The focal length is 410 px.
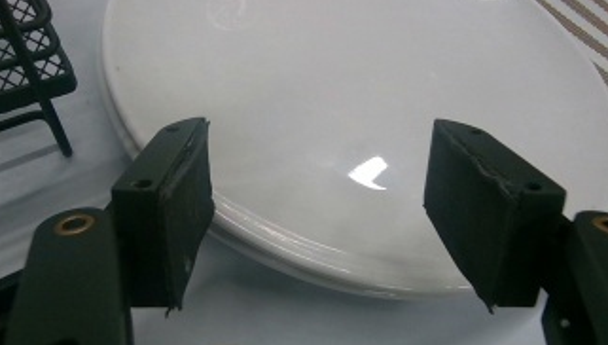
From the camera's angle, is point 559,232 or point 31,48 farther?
point 31,48

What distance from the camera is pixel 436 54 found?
19.7 cm

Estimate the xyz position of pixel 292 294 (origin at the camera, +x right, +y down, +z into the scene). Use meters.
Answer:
(-0.003, 0.036, 0.123)

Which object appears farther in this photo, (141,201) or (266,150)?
(266,150)

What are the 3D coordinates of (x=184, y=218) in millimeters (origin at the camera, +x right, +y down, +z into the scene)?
(-23, 9, 79)

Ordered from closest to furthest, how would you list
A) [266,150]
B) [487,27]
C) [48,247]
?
[48,247] < [266,150] < [487,27]

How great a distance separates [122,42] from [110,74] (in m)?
0.020

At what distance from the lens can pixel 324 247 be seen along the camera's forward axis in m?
0.108

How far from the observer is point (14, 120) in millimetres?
125

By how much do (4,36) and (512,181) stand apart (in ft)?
0.366

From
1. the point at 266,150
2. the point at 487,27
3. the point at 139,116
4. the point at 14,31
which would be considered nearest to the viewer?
the point at 14,31

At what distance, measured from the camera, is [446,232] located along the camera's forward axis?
0.318 ft

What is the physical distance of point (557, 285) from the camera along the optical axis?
73 millimetres

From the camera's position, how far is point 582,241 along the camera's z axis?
6.8 cm

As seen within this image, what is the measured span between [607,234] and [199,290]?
9.7 cm

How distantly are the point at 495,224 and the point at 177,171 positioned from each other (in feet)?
0.200

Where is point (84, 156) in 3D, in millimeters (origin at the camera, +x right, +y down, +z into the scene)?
(-73, -5, 133)

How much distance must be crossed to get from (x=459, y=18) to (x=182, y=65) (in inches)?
5.61

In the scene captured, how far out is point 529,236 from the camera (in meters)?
0.075

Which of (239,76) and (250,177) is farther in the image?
(239,76)

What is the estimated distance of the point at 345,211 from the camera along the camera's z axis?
0.141 metres

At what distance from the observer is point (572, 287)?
0.226 feet

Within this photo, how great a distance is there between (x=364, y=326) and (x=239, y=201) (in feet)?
0.177
